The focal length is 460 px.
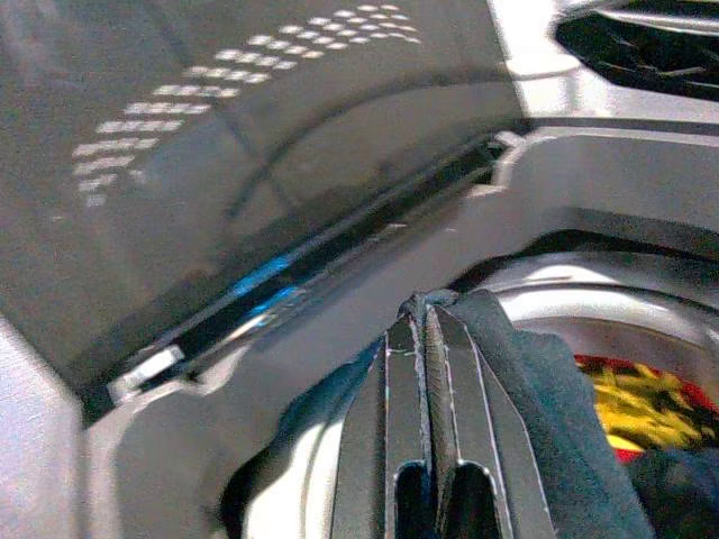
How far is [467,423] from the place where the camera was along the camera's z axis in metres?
0.073

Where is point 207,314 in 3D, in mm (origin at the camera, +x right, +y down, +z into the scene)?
(-112, 33, 321)

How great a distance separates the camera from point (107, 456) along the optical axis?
0.253 meters

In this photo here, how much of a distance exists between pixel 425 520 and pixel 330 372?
0.306 m

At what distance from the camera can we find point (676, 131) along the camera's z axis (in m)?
0.328

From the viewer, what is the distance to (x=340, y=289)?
35.3 cm

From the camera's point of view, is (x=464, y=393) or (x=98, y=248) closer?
(x=464, y=393)

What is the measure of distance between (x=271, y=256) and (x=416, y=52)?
204 mm

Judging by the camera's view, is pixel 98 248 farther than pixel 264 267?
No

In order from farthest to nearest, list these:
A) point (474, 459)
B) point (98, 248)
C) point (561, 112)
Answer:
point (561, 112) → point (98, 248) → point (474, 459)

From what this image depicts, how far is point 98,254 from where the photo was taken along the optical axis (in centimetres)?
28.9

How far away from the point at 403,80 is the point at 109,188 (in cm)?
23.7

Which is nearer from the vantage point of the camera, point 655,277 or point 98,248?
point 98,248

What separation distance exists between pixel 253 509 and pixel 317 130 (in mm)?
290

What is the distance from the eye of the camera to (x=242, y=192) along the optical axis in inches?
13.06

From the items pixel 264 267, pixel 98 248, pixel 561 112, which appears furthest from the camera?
pixel 561 112

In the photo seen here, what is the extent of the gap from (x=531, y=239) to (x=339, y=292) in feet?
0.632

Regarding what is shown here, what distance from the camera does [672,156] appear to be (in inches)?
12.80

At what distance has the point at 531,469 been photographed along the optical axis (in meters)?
0.068

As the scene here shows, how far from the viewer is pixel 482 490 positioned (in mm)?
68

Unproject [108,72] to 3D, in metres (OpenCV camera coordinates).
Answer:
(-0.155, -0.118, 0.271)

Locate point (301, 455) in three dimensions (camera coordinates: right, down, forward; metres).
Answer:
(-0.053, 0.153, 0.371)

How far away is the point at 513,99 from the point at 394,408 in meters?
0.407
